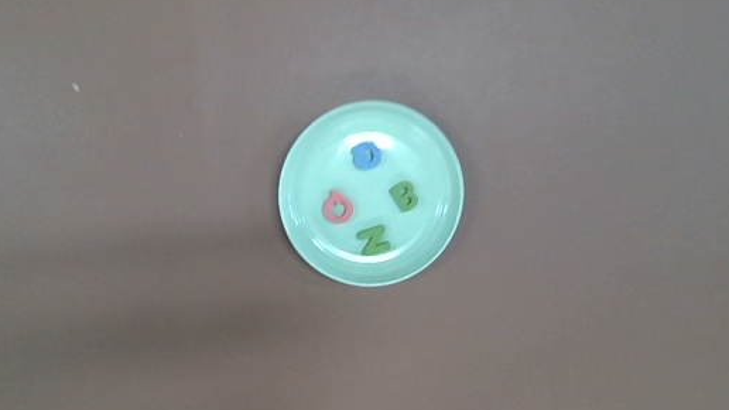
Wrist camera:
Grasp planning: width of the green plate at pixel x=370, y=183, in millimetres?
roughly 197 mm
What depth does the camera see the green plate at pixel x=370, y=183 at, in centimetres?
roughly 60.2 cm
